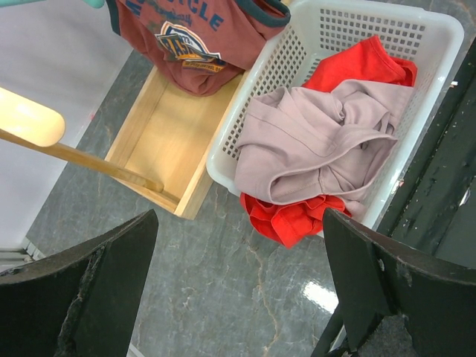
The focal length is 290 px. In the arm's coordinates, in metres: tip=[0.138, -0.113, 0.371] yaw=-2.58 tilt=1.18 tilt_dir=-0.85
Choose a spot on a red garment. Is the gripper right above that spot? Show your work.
Red garment: at (286, 223)
Going straight down, the gripper lands at: (322, 247)
Error right in the picture ≈ -0.028 m
Error up in the picture ≈ 0.025 m
Picture right, in the arm's axes = (cos(yaw), sin(yaw)) = (cos(-2.58), sin(-2.58)) = (-0.846, -0.533)
Picture up, in the arm's axes = (-sin(yaw), cos(yaw)) = (0.533, -0.846)
Move = error right × picture right + error up × picture up = -0.028 × (-0.846, -0.533) + 0.025 × (0.533, -0.846) = (0.037, -0.006) m
Target = tip + move = (0.138, -0.113) + (0.037, -0.006) = (0.175, -0.119) m
Length of the move = √(0.037² + (-0.006)²) = 0.037 m
Lined up (within 0.02 m)? 0.037 ≥ 0.02, so no
